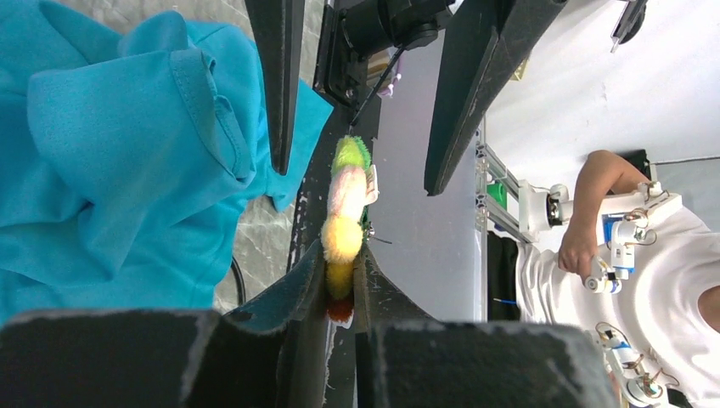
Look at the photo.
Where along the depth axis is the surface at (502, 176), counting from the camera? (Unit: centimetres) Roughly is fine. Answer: 93
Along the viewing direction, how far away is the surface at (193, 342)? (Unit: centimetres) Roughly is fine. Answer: 3
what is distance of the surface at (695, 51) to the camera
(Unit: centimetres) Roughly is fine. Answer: 120
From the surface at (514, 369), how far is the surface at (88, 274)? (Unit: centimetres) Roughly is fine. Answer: 25
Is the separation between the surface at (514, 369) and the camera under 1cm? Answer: no
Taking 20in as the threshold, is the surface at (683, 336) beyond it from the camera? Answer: yes
